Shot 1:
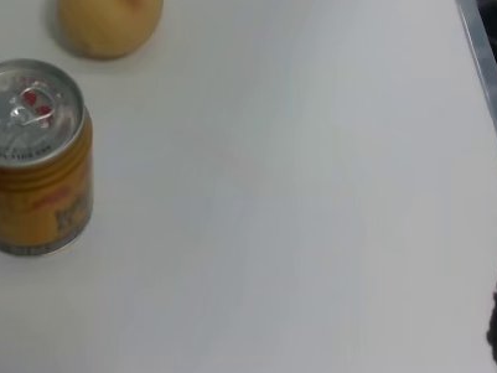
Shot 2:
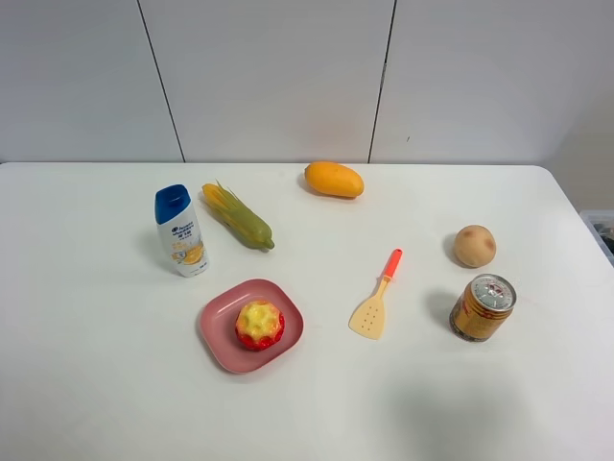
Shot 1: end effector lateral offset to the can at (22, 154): Left 0.06 m.
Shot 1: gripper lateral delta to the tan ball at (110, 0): Left 0.03 m.
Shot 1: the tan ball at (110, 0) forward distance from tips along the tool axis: 0.34 m.
